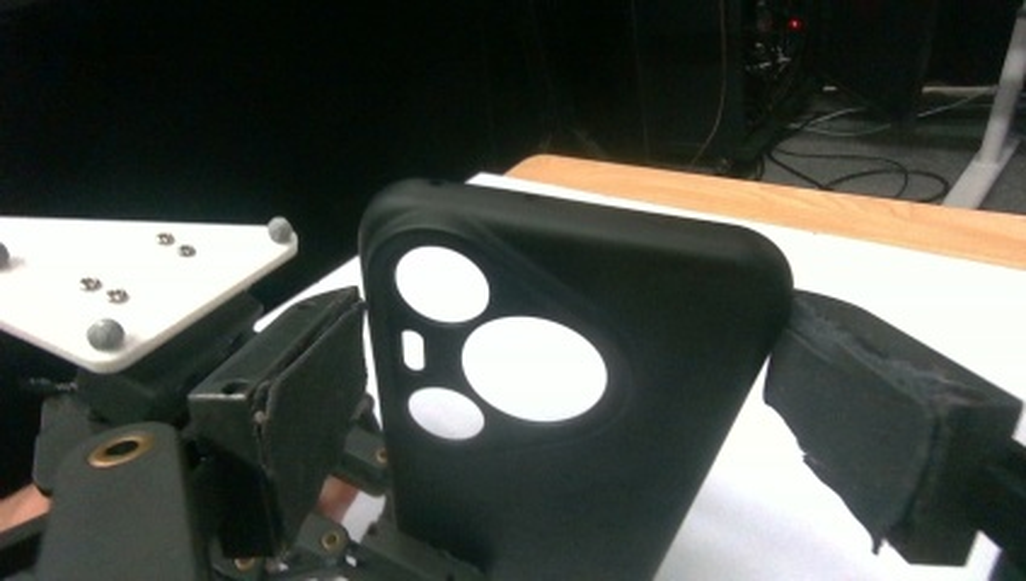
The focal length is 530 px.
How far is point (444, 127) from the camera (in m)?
1.359
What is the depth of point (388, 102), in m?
1.202
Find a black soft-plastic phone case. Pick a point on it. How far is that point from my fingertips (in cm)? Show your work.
Where the fingertips would meet: at (553, 320), depth ~ 11.2 cm
Black soft-plastic phone case: at (625, 260), depth ~ 7.8 cm
Ahead = object depth - fingertip depth = 7.8 - 11.2 = -3.4 cm
Right of the fingertips ~ 0.8 cm
Down from the fingertips ~ -1.1 cm
Straight-line distance = sqrt(ahead**2 + right**2 + down**2) = sqrt((-3.4)**2 + 0.8**2 + (-1.1)**2) = 3.7 cm
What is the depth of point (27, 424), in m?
0.144
